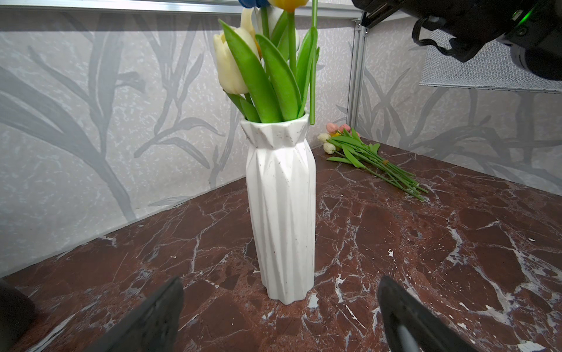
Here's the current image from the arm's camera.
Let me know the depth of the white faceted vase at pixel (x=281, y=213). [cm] Approx. 19.6 cm
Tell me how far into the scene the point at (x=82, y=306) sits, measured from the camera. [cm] Approx. 30.0 cm
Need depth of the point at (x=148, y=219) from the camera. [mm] Approx. 454 mm
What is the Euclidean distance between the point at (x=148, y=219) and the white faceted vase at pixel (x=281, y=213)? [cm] Approx. 40.5 cm
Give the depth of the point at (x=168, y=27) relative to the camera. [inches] Approx. 16.0 in
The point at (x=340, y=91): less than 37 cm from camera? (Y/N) N
